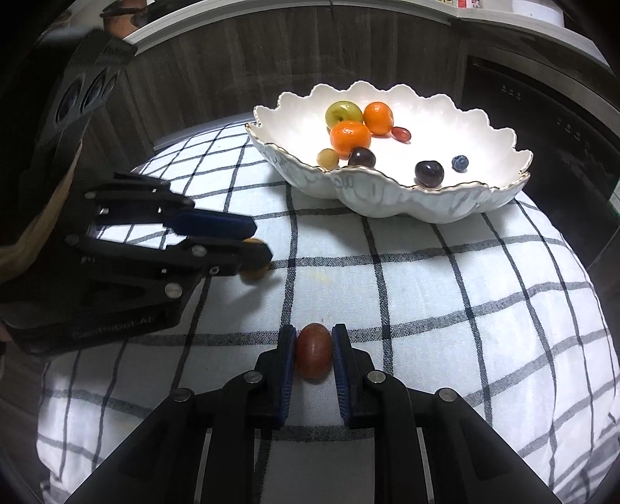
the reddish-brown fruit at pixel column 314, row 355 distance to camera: 105 millimeters
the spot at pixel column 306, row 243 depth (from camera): 175 millimeters
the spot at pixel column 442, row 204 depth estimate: 119 millimeters
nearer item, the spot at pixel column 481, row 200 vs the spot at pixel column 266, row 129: The spot at pixel column 481, row 200
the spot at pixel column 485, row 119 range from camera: 192 millimeters
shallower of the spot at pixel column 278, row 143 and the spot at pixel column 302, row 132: The spot at pixel column 278, row 143
